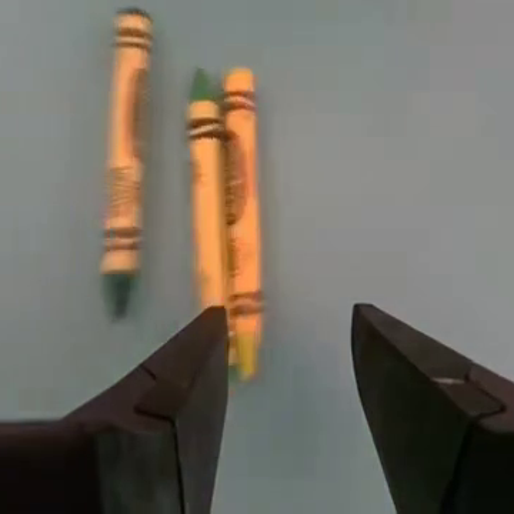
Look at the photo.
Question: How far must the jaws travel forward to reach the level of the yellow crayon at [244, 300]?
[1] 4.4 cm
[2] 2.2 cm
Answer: [2] 2.2 cm

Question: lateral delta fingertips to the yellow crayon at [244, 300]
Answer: Left: 1.0 cm.

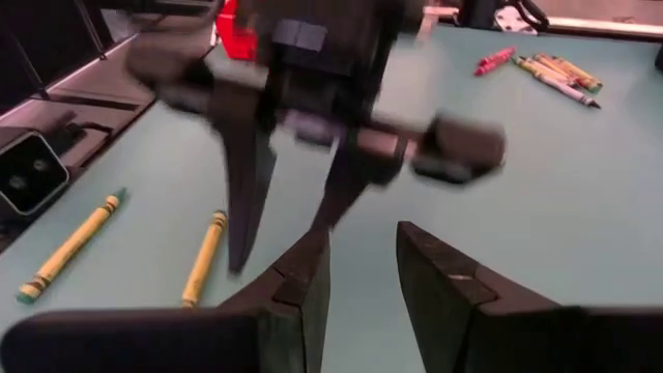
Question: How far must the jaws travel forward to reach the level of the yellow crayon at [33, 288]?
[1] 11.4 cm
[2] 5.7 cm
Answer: [2] 5.7 cm

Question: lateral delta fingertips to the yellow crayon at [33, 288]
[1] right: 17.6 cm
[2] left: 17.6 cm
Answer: [2] left: 17.6 cm

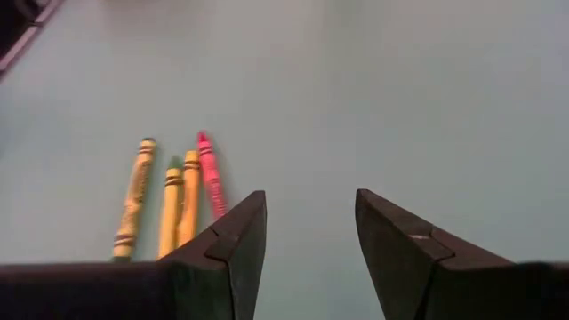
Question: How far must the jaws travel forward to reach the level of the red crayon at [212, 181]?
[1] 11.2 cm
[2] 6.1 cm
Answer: [2] 6.1 cm

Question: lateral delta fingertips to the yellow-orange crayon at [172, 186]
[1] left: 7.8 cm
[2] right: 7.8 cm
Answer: [1] left: 7.8 cm

